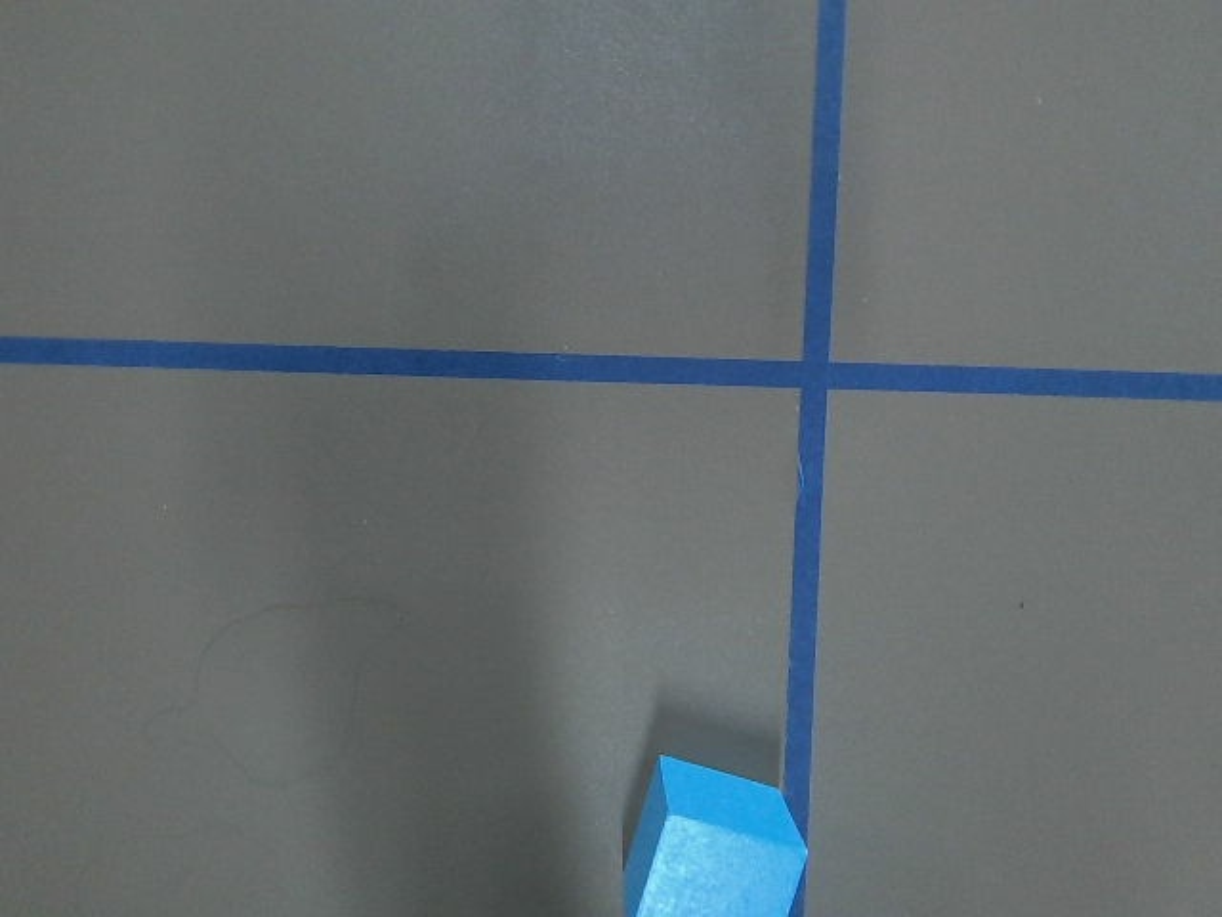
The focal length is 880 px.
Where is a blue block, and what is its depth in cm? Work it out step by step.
Position in the image: (718, 851)
Edges: (637, 833), (798, 880)
Apparent size = sqrt((798 - 637)**2 + (880 - 833)**2) = 168 px
Real size ~ 5.8 cm
Distance from the camera = focal length * real size / apparent size = 880 * 5.8 / 168 = 30.4 cm
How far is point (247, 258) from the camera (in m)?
0.33
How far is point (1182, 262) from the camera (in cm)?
32.9
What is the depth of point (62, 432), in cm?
33.4
